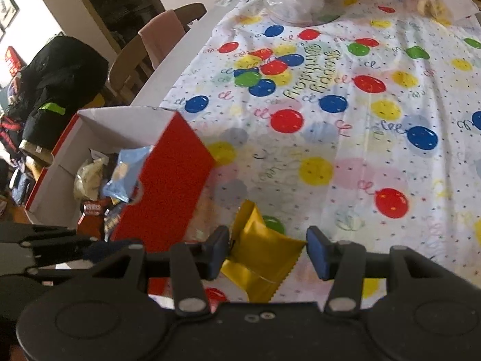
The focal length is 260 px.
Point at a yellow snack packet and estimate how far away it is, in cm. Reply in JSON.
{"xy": [260, 257], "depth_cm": 13.6}
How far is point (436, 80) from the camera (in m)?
0.338
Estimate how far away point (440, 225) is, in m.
0.237
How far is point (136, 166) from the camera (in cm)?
31.2
